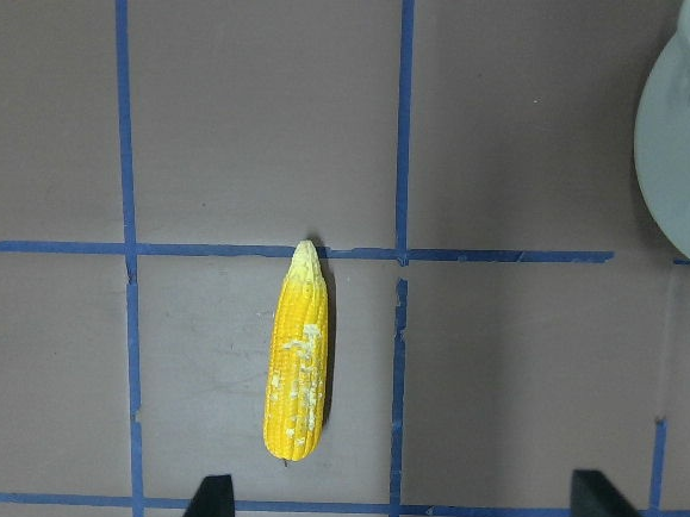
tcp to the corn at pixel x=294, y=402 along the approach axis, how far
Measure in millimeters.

286 mm

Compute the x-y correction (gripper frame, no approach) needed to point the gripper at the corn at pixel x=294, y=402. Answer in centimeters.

left: 6.4 cm, down: 6.9 cm

